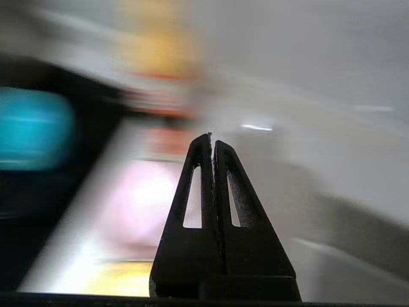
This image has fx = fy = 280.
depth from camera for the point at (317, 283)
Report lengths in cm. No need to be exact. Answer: Estimated at 33 cm.
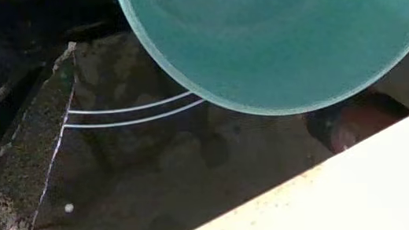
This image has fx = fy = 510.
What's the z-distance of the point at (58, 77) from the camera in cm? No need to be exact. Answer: 12 cm or so.
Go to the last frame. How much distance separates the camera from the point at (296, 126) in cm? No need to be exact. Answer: That's 24 cm.
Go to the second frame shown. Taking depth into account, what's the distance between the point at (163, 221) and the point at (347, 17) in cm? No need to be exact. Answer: About 12 cm apart.
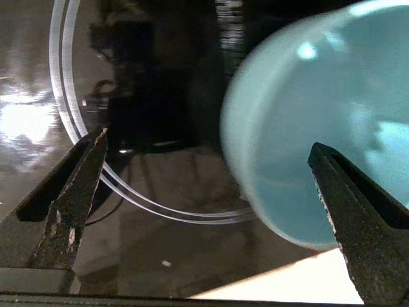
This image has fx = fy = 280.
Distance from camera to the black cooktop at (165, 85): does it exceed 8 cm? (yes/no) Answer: Yes.
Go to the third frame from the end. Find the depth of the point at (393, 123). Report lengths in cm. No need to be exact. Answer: Estimated at 39 cm.
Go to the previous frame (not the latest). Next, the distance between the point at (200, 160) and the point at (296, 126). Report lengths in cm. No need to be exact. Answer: 5 cm
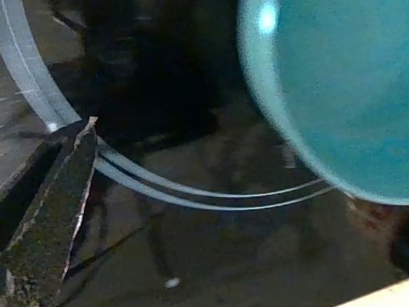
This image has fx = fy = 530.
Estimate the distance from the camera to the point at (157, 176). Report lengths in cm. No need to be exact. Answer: The point at (157, 176) sits about 21 cm away.
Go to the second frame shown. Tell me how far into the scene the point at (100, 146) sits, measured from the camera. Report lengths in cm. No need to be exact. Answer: The depth is 20 cm.
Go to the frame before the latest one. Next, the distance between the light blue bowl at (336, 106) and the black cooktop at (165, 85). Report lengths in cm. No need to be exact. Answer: 11 cm or so.
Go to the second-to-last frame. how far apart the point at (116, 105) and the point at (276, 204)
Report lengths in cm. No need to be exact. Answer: roughly 10 cm
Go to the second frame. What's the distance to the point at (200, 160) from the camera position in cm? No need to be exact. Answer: Roughly 23 cm.
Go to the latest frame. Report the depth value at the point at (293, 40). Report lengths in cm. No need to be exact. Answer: The point at (293, 40) sits about 20 cm away.
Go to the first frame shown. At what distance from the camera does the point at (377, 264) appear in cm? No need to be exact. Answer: Looks like 35 cm.
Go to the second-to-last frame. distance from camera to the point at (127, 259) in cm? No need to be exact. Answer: That's 18 cm.
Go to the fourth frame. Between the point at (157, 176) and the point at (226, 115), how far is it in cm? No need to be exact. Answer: It comes to 4 cm.
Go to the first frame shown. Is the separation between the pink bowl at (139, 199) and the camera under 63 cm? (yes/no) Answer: Yes.
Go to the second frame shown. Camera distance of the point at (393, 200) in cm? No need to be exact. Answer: Roughly 28 cm.
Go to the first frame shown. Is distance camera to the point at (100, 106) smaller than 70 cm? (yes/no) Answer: Yes.
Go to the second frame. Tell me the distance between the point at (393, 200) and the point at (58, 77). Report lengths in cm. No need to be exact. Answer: Straight line: 22 cm.
